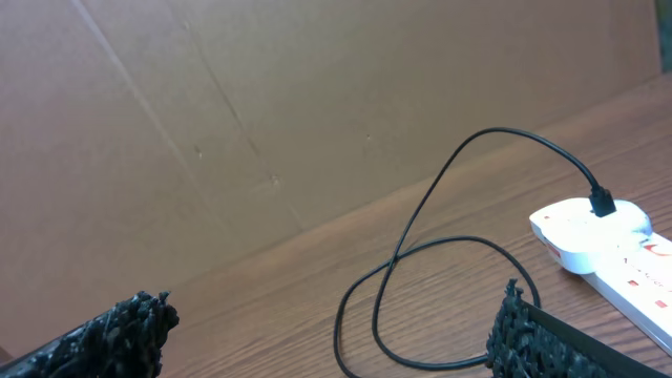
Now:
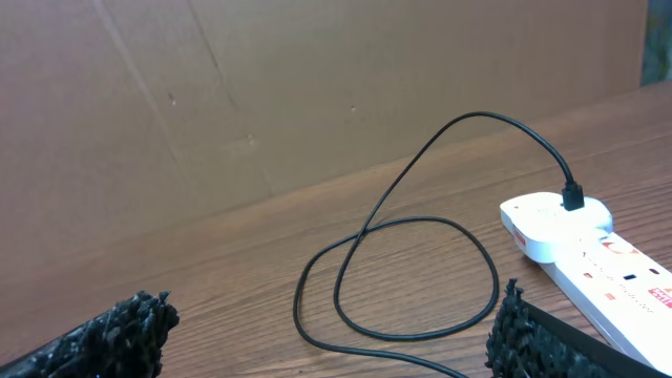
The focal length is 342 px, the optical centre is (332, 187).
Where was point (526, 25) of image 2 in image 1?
[529, 33]
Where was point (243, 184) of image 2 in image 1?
[272, 223]
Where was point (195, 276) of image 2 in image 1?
[237, 320]
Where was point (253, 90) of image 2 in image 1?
[272, 134]
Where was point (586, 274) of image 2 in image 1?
[631, 282]
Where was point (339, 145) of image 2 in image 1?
[361, 174]
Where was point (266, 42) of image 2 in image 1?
[279, 88]
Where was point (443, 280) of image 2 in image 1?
[481, 301]
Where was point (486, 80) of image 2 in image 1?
[497, 91]
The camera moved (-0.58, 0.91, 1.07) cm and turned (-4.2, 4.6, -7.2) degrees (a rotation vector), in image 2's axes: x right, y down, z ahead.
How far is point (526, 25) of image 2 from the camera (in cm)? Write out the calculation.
Match in image 1: (529, 33)
Lens distortion: small
Without the rotation = (529, 33) rotated by (4.2, -4.6, 7.2) degrees = (518, 34)
Parallax in y = 34 − 25 = 9 px, too small to triangulate
Depth by eye ≈ 51.9 cm
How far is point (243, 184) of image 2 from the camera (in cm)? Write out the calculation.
Match in image 1: (272, 223)
Lens distortion: small
Without the rotation = (272, 223) rotated by (4.2, -4.6, 7.2) degrees = (241, 189)
Parallax in y = 189 − 184 = 5 px, too small to triangulate
Depth by eye ≈ 65.1 cm
